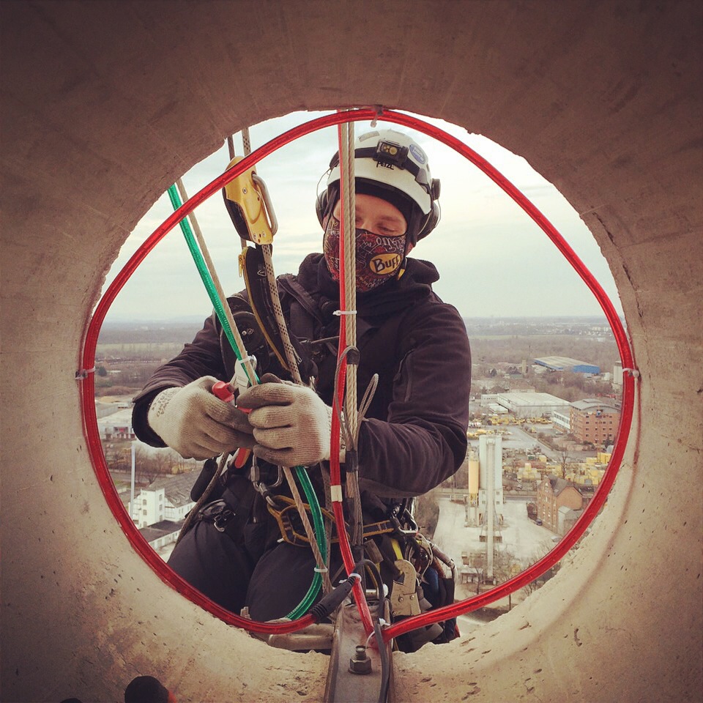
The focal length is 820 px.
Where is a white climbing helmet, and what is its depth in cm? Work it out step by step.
Position in the image: (392, 176)
Endpoints: (337, 153), (437, 197)
Span in pixels = √((437 - 337)² + (197 - 153)²) = 109 px
Real span ≈ 23.4 cm
Distance = focal length · real span / span in pixels = 820 · 23.4 / 109 = 176.0 cm
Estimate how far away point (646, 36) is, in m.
1.001
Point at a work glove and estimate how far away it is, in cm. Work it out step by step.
Position in the image: (198, 421)
Endpoints: (149, 406), (253, 439)
Span in pixels = √((253 - 149)² + (439 - 406)²) = 109 px
Real span ≈ 19.7 cm
Distance = focal length · real span / span in pixels = 820 · 19.7 / 109 = 148.2 cm
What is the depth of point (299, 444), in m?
1.413
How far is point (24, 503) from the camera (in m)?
1.218
